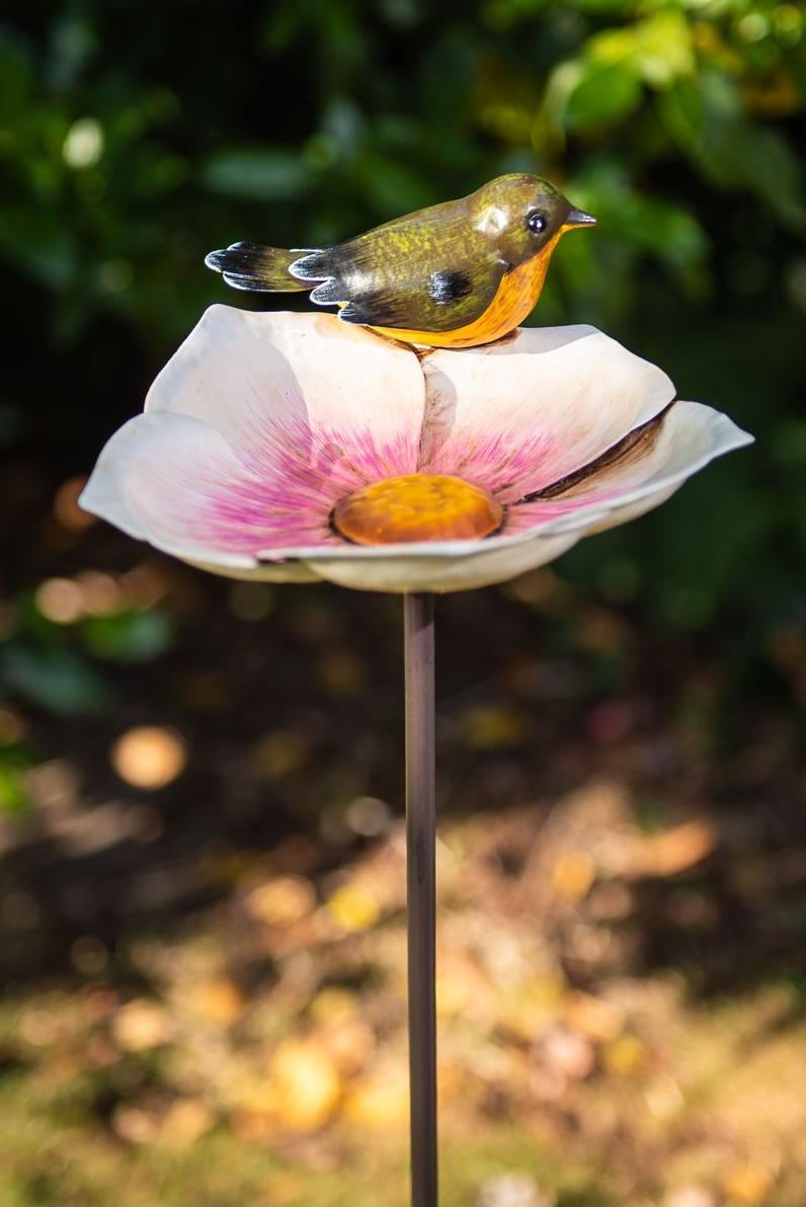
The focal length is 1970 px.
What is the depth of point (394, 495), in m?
0.622
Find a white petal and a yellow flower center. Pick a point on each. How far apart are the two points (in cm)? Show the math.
White petal: pixel (442, 566), depth ≈ 56.8 cm
Yellow flower center: pixel (417, 510), depth ≈ 61.2 cm
Gap in the image plane ≈ 1.9 cm
Depth gap = 61.2 − 56.8 = 4.4 cm
Straight-line distance = √(gap in the image plane² + depth gap²) = √(1.9² + 4.4²) = 4.8 cm
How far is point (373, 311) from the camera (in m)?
0.637
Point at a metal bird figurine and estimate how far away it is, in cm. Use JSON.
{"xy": [426, 267], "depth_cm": 63.4}
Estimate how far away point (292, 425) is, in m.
0.666
